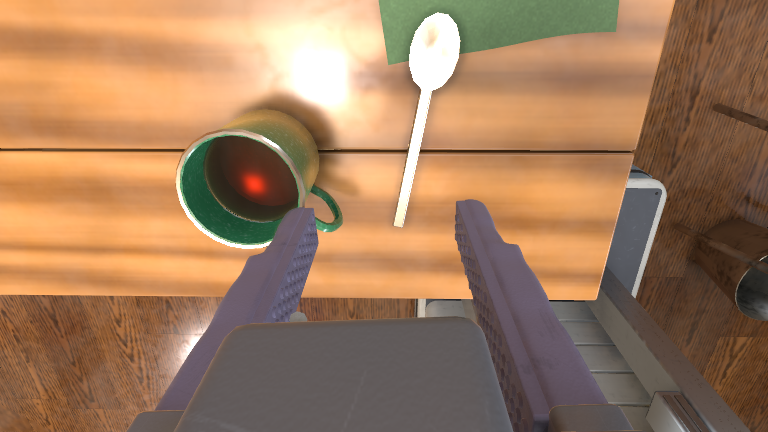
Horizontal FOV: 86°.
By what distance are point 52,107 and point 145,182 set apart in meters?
0.087

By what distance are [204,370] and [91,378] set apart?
1855mm

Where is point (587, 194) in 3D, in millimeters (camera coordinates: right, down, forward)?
(174, -18, 356)

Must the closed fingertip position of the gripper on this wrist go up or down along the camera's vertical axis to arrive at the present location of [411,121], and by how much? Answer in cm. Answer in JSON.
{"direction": "up", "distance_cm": 7.8}

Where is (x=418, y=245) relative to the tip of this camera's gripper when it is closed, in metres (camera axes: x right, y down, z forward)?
(0.031, 0.024, 0.212)

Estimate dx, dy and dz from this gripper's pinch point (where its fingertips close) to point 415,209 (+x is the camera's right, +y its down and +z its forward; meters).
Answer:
(0.027, -0.008, 0.197)

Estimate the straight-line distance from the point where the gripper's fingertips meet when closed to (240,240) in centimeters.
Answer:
16.2

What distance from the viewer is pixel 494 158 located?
344 mm

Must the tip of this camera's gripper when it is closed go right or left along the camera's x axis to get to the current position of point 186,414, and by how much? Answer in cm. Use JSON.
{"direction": "left", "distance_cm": 1.9}

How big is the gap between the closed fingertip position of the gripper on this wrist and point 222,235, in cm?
16.8

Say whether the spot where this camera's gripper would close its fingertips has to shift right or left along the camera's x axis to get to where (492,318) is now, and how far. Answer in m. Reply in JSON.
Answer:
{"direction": "right", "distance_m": 0.026}

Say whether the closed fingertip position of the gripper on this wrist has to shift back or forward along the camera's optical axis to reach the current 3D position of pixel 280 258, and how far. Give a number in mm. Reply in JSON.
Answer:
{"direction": "back", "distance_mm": 39}

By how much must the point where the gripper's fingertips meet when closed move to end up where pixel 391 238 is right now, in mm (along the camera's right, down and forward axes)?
(6, 18, 210)

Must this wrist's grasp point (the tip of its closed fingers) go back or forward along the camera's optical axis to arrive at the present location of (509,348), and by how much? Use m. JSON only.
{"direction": "back", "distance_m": 0.080}

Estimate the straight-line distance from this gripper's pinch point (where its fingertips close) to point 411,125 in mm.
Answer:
183

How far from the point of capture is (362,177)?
354mm

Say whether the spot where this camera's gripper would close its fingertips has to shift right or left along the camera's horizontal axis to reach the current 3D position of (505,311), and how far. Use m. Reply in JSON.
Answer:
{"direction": "right", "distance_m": 0.029}

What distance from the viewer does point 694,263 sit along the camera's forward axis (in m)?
1.269

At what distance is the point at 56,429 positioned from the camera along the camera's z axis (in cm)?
164.4

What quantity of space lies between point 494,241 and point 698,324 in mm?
1627
